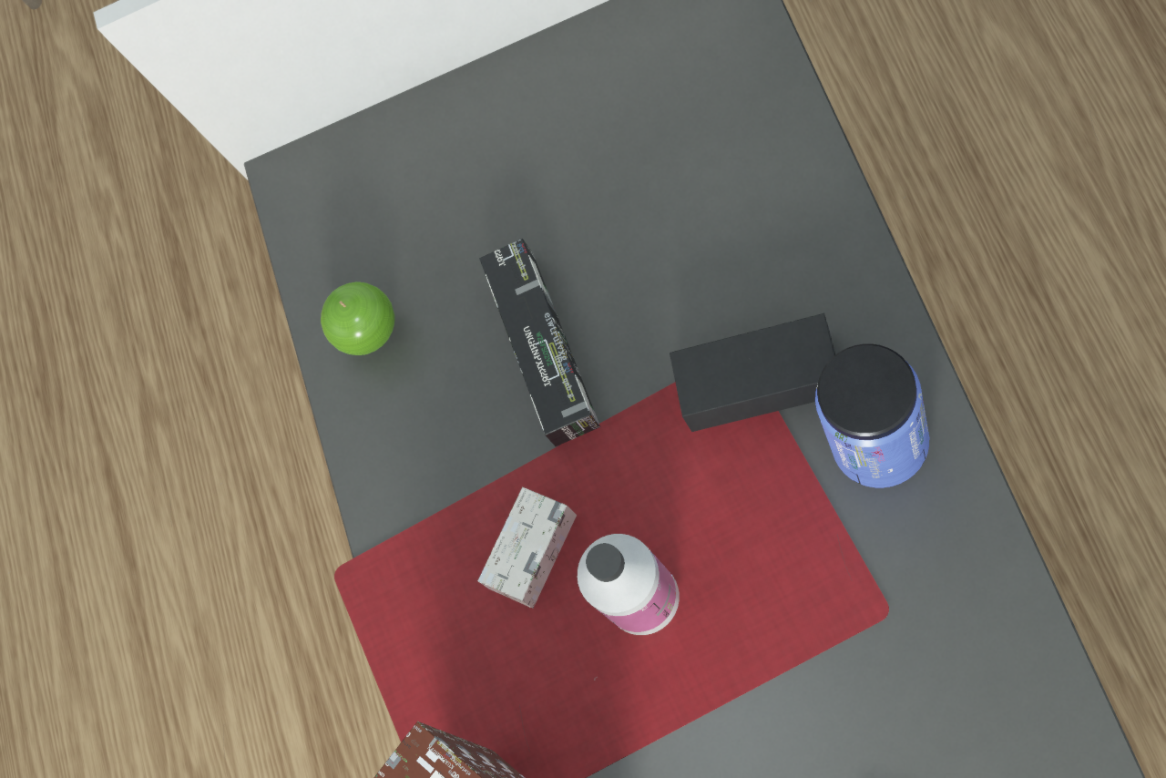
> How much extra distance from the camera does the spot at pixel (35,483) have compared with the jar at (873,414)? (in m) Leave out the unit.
1.41
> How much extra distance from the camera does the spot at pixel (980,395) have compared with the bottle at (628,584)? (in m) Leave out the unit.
1.01
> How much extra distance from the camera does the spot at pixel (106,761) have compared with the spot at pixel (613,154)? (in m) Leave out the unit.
0.89
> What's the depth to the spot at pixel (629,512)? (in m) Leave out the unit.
1.47
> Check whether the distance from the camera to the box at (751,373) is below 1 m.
Nope.
